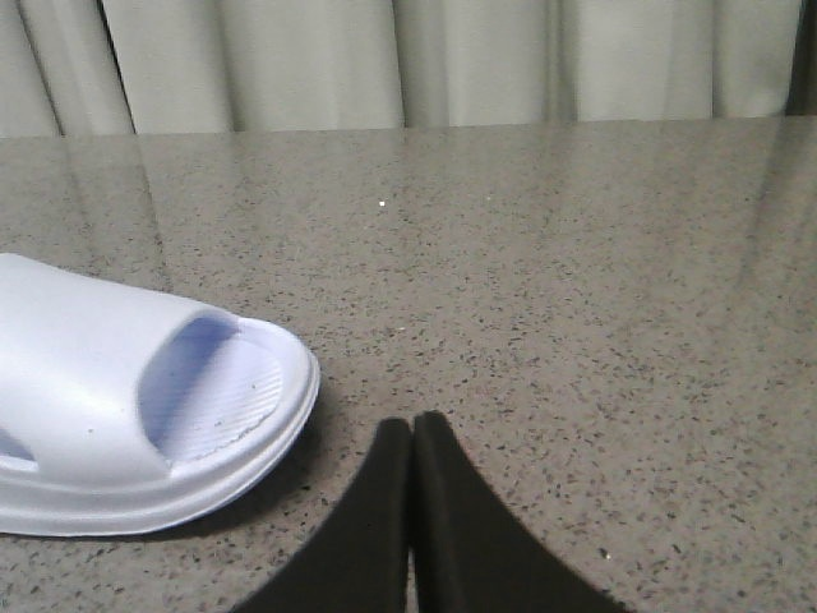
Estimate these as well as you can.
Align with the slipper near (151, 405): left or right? From what I can see, left.
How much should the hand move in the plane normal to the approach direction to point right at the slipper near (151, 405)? Move the gripper 82mm left and 31mm down.
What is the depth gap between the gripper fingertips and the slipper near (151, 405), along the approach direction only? Around 74mm forward.
